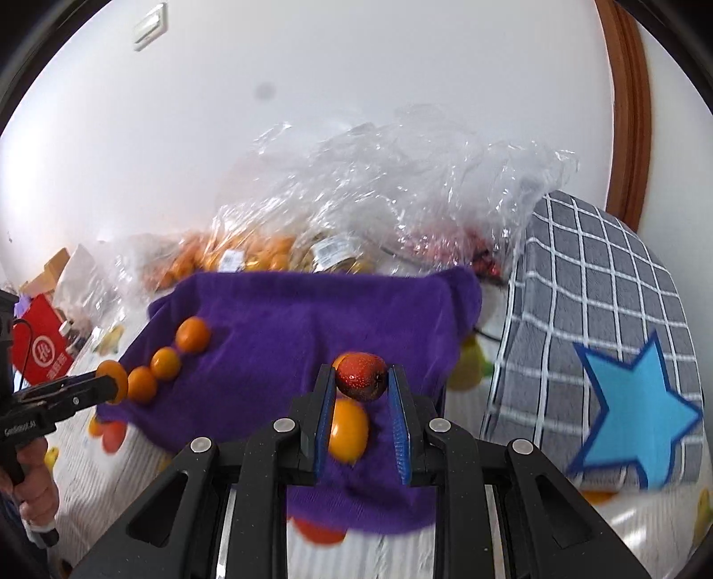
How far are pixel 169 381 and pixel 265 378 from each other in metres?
0.118

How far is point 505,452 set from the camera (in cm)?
6.7

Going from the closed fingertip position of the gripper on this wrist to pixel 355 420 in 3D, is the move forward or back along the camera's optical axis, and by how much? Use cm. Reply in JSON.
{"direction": "forward", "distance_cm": 3.3}

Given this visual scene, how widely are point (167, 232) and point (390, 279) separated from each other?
20.23 inches

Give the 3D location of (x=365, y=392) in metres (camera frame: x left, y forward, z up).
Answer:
(-0.002, 0.113, -0.038)

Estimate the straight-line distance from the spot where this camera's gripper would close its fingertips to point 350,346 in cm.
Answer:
11.7

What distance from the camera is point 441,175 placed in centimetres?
23.7

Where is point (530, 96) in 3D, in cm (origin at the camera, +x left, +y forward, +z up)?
(-25.1, 26.1, 30.6)

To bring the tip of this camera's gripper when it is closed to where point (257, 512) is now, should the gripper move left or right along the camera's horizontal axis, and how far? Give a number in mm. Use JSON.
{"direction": "left", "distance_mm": 24}

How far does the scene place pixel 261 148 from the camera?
0.853 ft

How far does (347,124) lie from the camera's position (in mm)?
337

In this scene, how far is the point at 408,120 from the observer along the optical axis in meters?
0.195

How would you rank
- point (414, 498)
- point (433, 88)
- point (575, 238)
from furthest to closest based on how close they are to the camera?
point (433, 88) > point (575, 238) > point (414, 498)

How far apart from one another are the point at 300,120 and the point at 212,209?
0.772ft

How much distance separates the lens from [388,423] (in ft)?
0.561

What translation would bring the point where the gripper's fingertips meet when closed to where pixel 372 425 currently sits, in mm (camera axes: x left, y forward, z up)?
(-7, 45, -47)

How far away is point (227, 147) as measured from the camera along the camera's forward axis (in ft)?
1.194

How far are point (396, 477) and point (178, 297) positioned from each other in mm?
324

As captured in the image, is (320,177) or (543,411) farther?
(320,177)

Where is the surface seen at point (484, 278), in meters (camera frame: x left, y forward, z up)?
(-0.144, 0.298, 0.028)

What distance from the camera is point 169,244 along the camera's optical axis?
0.380 m

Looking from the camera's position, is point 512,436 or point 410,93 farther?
point 410,93

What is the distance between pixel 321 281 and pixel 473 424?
198 mm

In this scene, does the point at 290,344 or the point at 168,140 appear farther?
the point at 168,140

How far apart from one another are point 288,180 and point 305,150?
0.171 feet

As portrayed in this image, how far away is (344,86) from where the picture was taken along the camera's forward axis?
0.300 m

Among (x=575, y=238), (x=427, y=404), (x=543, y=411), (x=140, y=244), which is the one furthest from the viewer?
(x=140, y=244)
